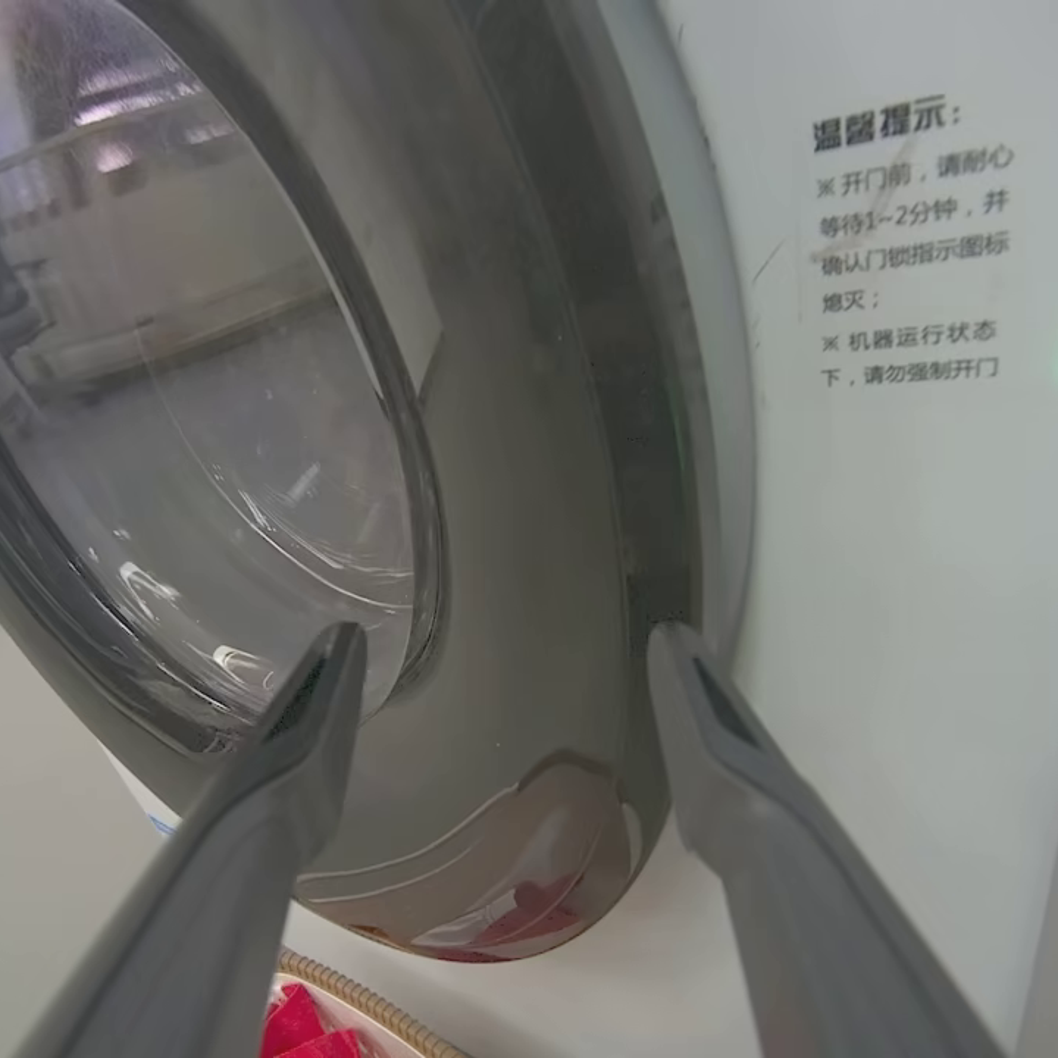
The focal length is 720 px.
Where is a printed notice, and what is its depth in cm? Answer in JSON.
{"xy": [913, 203], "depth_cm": 12.8}
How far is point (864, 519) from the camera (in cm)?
16.0
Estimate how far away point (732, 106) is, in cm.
13.9
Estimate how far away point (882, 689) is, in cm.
17.6
